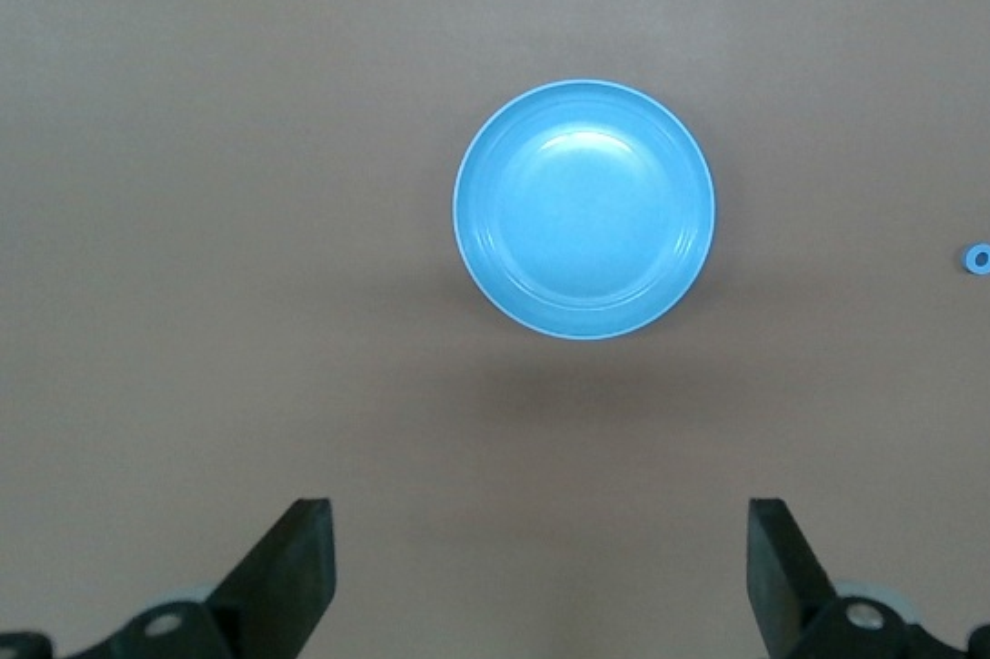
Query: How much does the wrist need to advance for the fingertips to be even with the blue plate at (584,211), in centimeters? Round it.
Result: 39 centimetres
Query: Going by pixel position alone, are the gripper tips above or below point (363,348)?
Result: below
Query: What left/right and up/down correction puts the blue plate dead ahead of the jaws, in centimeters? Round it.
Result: right: 1 centimetre; up: 6 centimetres
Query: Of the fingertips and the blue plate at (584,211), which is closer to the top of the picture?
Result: the blue plate at (584,211)
